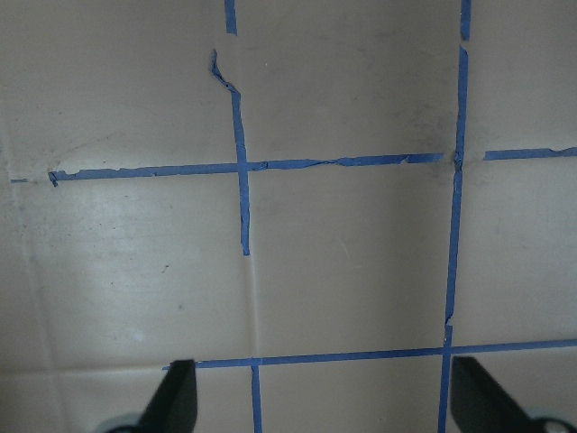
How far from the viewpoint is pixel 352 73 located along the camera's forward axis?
0.43m

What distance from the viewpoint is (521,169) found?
0.47m

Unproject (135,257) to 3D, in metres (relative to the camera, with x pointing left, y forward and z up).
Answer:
(0.180, 0.474, -0.050)

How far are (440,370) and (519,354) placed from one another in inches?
4.01

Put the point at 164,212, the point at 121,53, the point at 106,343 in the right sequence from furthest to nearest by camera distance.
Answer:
the point at 106,343
the point at 164,212
the point at 121,53

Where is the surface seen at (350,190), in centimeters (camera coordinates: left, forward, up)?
(-6.3, 46.4, 2.5)

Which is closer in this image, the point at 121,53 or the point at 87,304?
the point at 121,53

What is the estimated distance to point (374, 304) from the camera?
1.636 feet

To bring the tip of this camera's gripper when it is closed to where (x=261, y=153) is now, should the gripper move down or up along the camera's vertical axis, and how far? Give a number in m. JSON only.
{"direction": "up", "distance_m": 0.125}

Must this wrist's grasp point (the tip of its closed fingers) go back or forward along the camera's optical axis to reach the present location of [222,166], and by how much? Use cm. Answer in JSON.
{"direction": "forward", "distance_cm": 29.3}

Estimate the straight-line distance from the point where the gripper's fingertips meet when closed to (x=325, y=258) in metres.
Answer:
0.32

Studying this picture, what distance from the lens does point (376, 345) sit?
1.681ft

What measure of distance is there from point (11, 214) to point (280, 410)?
394 millimetres

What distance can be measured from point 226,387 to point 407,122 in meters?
0.38

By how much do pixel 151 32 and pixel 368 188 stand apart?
0.28 m

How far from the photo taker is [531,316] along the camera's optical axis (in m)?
0.51

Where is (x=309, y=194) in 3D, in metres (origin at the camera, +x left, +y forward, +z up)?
(-0.017, 0.463, 0.021)

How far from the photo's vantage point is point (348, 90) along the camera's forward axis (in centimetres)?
43.8

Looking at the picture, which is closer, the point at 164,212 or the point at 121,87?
the point at 121,87

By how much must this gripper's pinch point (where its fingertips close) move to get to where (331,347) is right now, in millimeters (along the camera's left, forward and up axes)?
(-35, 351, -104)

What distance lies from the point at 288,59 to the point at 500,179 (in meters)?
0.27

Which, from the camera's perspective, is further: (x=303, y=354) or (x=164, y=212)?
(x=303, y=354)

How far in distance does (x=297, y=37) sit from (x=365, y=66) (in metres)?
0.08

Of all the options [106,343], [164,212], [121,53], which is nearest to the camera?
[121,53]

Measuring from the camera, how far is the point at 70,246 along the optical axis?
0.47 meters

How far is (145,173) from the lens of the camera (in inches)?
17.76

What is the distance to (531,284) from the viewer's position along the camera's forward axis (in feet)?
1.64
